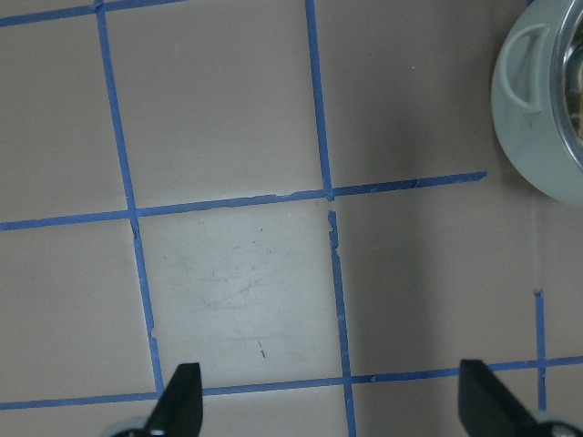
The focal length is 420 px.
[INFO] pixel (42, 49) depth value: 481 mm
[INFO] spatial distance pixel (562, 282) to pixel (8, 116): 686 mm
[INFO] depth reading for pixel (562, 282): 502 mm
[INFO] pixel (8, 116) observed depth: 494 mm
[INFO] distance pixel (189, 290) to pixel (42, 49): 328 mm
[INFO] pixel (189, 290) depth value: 518 mm
